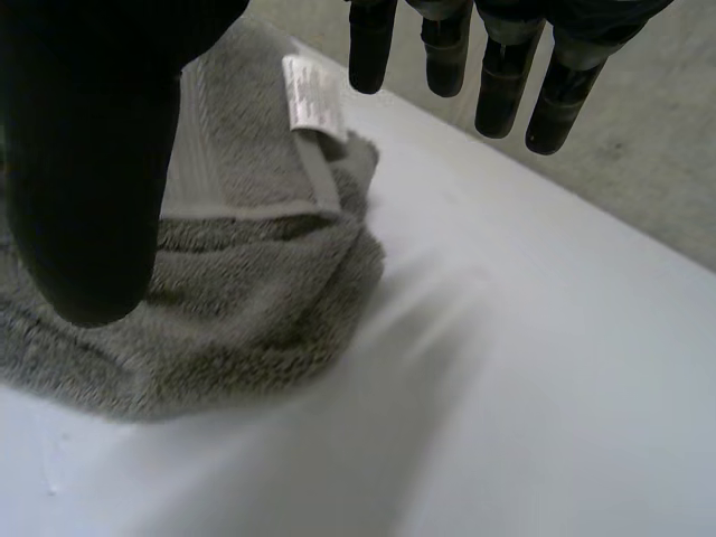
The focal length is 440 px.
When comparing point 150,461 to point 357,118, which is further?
point 357,118

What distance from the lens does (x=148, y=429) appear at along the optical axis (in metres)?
0.16

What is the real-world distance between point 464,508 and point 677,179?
1.739 feet

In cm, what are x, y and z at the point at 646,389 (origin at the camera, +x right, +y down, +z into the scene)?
(18.8, 8.1, 28.2)

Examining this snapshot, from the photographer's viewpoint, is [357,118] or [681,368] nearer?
[681,368]

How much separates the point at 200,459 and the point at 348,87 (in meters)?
0.59

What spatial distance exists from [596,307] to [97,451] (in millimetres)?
349

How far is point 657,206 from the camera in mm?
547

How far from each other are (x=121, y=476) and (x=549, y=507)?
174 millimetres

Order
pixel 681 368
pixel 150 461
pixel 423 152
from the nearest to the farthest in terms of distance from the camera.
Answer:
pixel 150 461 → pixel 681 368 → pixel 423 152

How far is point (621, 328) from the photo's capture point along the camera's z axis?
1.106 feet

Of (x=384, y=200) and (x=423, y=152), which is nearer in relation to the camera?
(x=384, y=200)

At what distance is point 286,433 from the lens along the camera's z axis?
17.7 cm

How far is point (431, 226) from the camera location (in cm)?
36.2

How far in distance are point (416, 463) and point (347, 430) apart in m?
0.03

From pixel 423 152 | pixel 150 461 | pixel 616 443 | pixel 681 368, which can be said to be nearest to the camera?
pixel 150 461

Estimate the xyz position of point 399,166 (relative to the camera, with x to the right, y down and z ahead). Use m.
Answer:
(0.047, -0.102, 0.456)

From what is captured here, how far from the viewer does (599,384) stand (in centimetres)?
26.8

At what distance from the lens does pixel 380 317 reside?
0.25 m

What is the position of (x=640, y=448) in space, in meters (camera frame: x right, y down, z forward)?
(0.155, 0.099, 0.236)

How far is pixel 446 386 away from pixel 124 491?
0.488 feet

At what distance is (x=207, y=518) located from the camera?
0.14 metres

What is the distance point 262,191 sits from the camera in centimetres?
22.9
